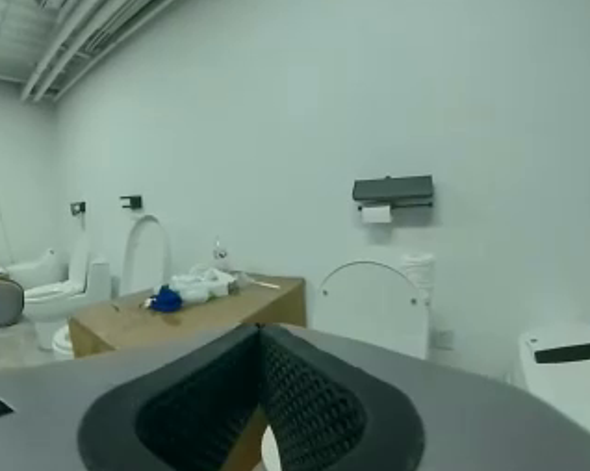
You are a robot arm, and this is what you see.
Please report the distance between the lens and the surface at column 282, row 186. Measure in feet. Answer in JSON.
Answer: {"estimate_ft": 4.2}
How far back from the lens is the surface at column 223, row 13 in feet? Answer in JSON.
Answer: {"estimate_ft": 4.1}
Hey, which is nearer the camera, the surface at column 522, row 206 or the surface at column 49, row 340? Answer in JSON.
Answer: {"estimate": "surface at column 522, row 206"}
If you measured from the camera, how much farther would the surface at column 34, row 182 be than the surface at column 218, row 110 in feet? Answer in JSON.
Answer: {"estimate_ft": 4.2}
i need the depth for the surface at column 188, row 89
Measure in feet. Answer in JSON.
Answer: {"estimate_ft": 4.8}
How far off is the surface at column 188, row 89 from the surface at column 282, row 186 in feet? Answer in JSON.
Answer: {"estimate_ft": 2.9}
